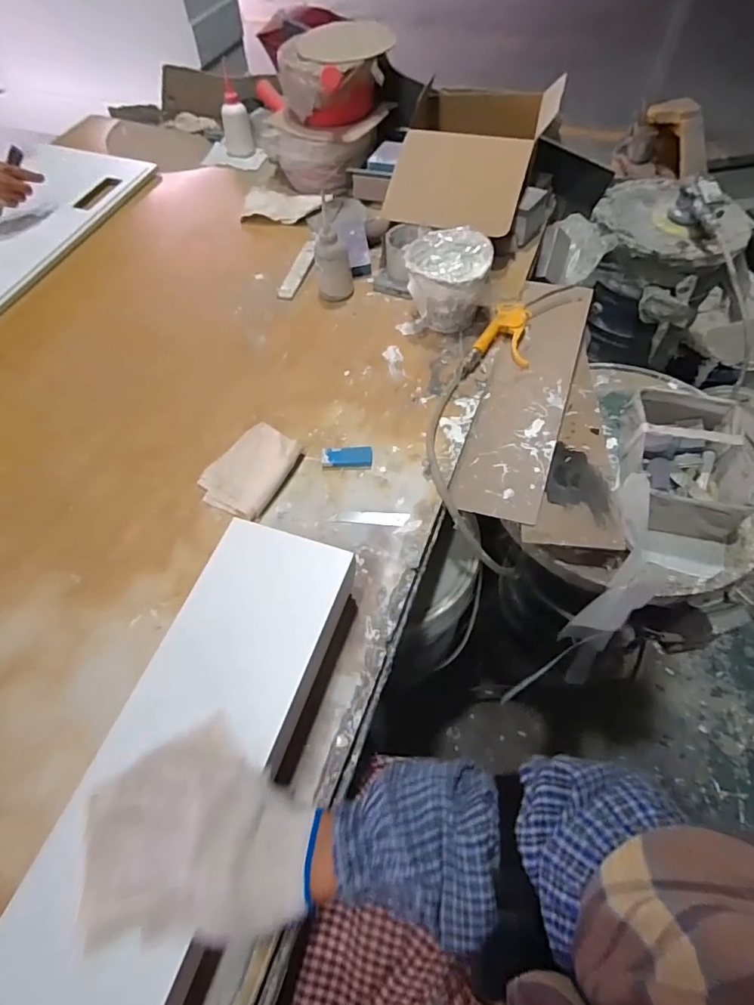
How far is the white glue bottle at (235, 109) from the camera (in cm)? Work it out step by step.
Edges: (225, 65), (245, 159)
Physical span ≈ 22.4 cm
Span in the image = sqrt((245 - 225)^2 + (159 - 65)^2) = 96 px
Focal length ≈ 500 px
Distance from the camera = focal length * physical span / span in the image = 500 * 22.4 / 96 = 116.7 cm
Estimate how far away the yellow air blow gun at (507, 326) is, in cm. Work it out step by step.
Edges: (519, 303), (519, 367)
Physical span ≈ 10.2 cm
Span in the image = 367 - 303 = 64 px
Distance from the camera = focal length * physical span / span in the image = 500 * 10.2 / 64 = 79.7 cm
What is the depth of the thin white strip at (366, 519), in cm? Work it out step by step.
Edges: (335, 517), (409, 520)
Physical span ≈ 9.6 cm
Span in the image = sqrt((409 - 335)^2 + (520 - 517)^2) = 74 px
Distance from the camera = focal length * physical span / span in the image = 500 * 9.6 / 74 = 64.9 cm
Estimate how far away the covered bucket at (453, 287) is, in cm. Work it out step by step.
Edges: (447, 229), (447, 334)
Physical span ≈ 17.0 cm
Span in the image = 334 - 229 = 105 px
Distance from the camera = focal length * physical span / span in the image = 500 * 17.0 / 105 = 81.0 cm
